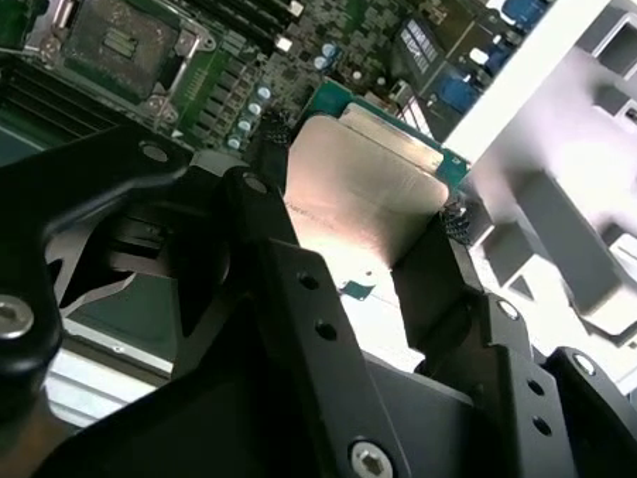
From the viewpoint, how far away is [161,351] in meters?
0.290

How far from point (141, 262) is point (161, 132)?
11.31 inches

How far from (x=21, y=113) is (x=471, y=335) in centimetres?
35.5

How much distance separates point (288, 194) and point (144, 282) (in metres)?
0.215

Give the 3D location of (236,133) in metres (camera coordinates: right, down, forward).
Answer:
(-0.055, -0.071, 0.377)

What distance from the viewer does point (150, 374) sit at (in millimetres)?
290

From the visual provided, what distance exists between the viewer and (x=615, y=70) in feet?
1.124

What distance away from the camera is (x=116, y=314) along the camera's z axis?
29.3 centimetres

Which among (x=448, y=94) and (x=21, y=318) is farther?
(x=448, y=94)

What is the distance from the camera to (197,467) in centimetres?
6.2

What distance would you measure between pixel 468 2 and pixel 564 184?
0.211 meters

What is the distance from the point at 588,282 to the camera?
1.041ft

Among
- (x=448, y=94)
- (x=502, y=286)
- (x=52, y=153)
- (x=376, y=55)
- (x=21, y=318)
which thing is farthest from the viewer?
(x=502, y=286)

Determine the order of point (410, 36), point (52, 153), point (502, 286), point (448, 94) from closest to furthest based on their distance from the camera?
point (52, 153) < point (448, 94) < point (410, 36) < point (502, 286)

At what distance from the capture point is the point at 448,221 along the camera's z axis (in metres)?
0.144

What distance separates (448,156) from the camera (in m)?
0.140

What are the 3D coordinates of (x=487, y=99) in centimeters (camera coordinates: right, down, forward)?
(6.5, -5.3, 21.4)

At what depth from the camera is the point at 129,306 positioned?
1.000ft

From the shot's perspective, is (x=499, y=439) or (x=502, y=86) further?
(x=502, y=86)

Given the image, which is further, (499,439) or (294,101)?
(294,101)

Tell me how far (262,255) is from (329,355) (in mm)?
21

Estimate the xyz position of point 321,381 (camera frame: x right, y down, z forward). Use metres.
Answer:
(0.000, 0.018, 0.070)

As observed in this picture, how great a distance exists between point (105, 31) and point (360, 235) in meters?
0.269
